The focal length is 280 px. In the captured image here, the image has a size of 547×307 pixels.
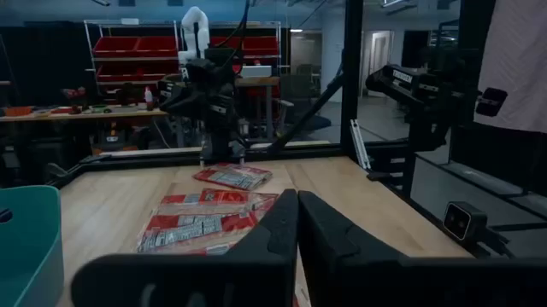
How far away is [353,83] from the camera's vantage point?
0.767m

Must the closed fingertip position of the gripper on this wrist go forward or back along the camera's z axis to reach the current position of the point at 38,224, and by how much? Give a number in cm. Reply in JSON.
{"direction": "forward", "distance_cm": 23.6}

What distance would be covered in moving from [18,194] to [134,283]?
1.411ft

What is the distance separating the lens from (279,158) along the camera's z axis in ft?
2.672

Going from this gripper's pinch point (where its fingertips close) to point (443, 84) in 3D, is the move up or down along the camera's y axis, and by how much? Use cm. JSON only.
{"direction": "up", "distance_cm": 20.3}

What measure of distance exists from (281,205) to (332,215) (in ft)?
0.054

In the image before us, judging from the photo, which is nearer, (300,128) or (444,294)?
(444,294)

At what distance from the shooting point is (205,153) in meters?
0.791

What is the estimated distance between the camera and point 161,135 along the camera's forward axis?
2940 millimetres

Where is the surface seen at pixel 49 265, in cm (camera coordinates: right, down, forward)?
(-23.7, 11.6, 28.8)

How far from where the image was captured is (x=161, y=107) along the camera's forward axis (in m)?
0.574

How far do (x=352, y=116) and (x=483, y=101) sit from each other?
305 millimetres

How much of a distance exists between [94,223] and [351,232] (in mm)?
548

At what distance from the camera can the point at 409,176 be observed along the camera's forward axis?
2.656 feet

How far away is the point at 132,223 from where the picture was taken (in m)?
0.487

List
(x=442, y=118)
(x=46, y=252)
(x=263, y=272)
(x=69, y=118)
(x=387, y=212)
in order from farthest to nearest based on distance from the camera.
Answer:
1. (x=69, y=118)
2. (x=442, y=118)
3. (x=387, y=212)
4. (x=46, y=252)
5. (x=263, y=272)

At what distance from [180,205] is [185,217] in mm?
48

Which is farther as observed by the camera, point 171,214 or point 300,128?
point 300,128

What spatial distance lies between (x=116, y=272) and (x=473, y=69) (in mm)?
889

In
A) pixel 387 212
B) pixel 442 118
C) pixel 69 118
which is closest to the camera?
pixel 387 212

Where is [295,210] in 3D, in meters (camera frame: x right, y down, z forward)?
(0.006, 0.017, 0.085)

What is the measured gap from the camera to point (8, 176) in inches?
100.11

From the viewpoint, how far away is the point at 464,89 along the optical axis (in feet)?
2.269

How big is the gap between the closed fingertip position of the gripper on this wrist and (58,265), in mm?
343

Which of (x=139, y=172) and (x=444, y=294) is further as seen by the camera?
(x=139, y=172)

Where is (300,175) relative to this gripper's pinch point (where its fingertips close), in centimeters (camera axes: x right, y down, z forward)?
(5.1, 2.9, 57.7)

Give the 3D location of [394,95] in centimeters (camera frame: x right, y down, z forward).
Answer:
(35.3, -18.1, 81.9)
